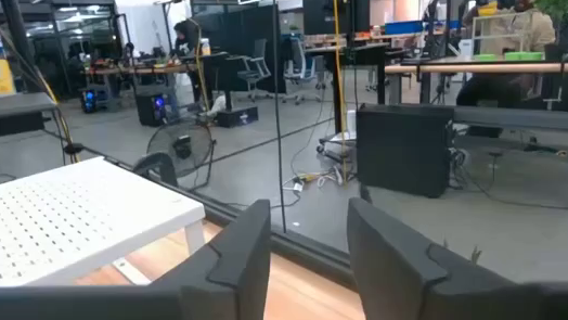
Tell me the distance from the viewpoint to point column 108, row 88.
455.4 centimetres.
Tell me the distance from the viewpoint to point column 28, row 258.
21.9 centimetres.
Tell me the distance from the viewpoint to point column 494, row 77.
215.5 centimetres.
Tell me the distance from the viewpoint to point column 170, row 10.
428.5 centimetres.
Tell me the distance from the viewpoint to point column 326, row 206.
213.7 centimetres.
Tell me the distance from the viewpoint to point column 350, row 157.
256.1 centimetres.
